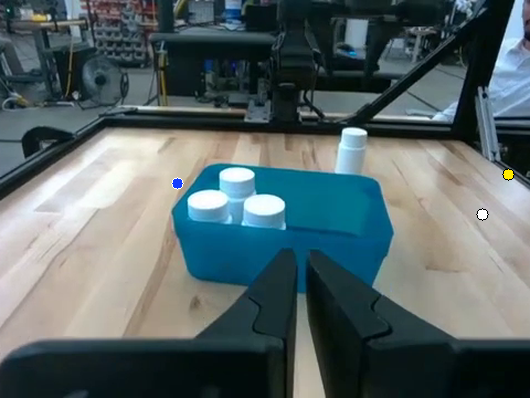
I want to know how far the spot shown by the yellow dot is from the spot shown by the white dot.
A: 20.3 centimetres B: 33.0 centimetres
A

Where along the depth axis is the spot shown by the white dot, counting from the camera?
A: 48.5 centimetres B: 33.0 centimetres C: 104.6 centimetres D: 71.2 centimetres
A

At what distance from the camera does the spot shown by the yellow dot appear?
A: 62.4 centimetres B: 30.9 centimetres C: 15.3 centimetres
A

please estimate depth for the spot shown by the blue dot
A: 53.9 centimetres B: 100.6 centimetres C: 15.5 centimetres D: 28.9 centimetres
A

